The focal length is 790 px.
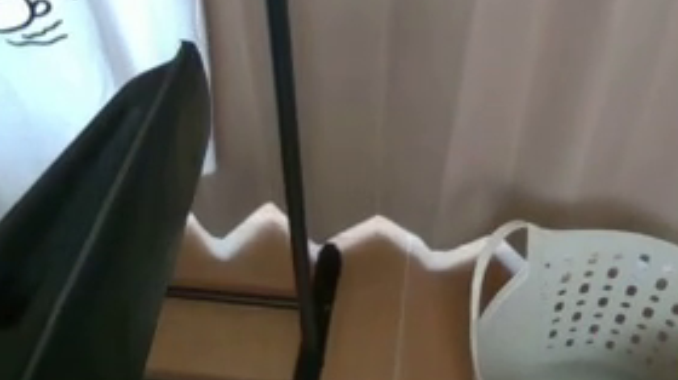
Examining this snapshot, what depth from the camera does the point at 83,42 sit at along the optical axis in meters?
0.853

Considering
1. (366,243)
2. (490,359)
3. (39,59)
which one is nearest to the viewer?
(39,59)

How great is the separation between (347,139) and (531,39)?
1.099 feet

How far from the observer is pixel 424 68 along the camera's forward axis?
107.4 centimetres

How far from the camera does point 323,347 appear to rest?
1284mm

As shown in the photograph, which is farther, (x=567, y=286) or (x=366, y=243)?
(x=366, y=243)

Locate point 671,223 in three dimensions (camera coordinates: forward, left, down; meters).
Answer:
(1.267, -0.554, 0.059)

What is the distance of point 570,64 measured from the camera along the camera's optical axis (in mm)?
1016

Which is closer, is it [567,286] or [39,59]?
[39,59]

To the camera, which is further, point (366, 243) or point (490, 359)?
point (366, 243)

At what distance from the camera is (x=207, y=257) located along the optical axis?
1429mm

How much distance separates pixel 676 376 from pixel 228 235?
2.545ft

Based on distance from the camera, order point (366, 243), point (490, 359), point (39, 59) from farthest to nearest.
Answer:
point (366, 243) > point (490, 359) > point (39, 59)

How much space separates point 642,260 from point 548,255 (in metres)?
0.144

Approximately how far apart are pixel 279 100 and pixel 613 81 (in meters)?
0.471

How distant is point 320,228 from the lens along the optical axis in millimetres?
1388

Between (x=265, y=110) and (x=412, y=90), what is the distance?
0.751ft

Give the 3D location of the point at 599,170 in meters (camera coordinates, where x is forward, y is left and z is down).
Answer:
(1.171, -0.398, -0.028)

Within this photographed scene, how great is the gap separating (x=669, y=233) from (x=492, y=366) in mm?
431

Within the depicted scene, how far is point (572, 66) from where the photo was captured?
1017 millimetres

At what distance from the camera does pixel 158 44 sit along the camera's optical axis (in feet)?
3.030

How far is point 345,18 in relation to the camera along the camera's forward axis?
3.340ft

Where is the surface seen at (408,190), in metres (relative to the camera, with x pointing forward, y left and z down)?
(1.304, -0.117, 0.000)
